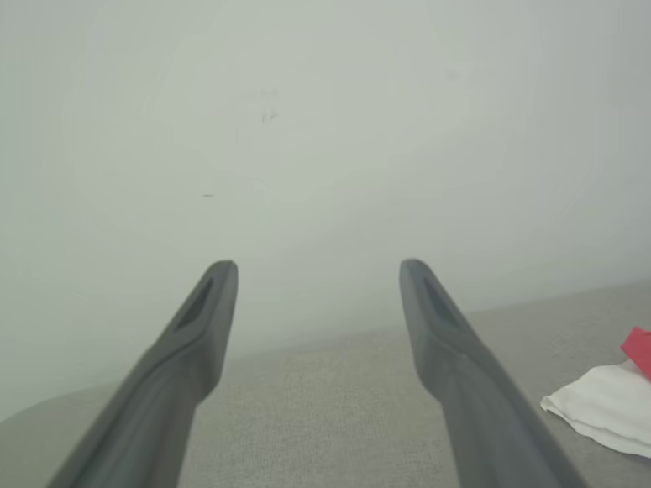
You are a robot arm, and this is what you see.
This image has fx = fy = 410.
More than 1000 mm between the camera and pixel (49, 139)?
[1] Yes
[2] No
[2] No
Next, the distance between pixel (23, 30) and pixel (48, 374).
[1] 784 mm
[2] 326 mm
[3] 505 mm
[3] 505 mm
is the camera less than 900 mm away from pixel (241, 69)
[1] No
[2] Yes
[2] Yes
